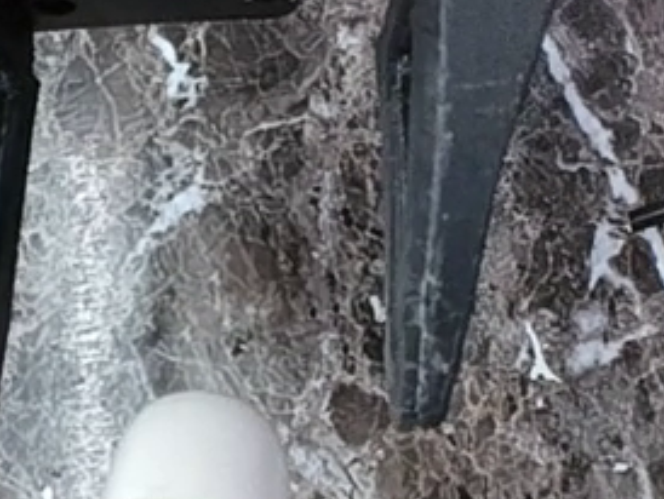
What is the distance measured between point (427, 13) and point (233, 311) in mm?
144

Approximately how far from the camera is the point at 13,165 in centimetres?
13.2

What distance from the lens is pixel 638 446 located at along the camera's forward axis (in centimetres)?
21.1

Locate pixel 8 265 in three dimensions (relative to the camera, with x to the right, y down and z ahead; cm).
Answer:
(-5.2, 0.2, 12.7)

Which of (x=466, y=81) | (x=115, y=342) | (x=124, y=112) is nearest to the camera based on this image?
(x=466, y=81)

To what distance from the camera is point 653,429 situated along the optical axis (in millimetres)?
212

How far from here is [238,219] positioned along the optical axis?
23.6cm

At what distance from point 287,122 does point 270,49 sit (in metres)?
0.026

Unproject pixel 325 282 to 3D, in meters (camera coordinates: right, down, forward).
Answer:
(-0.002, 0.009, 0.229)

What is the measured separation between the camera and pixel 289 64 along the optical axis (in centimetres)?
25.1

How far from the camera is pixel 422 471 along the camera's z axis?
212 millimetres

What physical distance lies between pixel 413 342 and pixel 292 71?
162 mm

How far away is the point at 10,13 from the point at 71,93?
0.122 meters

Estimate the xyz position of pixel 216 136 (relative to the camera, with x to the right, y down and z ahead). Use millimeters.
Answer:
(-34, -34, 245)

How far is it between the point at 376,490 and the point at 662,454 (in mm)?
79

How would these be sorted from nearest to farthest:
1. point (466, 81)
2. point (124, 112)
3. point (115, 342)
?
point (466, 81) → point (115, 342) → point (124, 112)

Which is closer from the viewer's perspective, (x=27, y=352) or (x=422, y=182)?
(x=422, y=182)

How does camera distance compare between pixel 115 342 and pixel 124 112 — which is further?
pixel 124 112

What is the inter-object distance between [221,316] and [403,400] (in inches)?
4.98

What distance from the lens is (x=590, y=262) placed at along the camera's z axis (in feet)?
0.746

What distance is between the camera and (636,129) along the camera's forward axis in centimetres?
23.9

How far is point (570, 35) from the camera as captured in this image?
0.249 meters

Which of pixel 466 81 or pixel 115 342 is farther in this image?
pixel 115 342
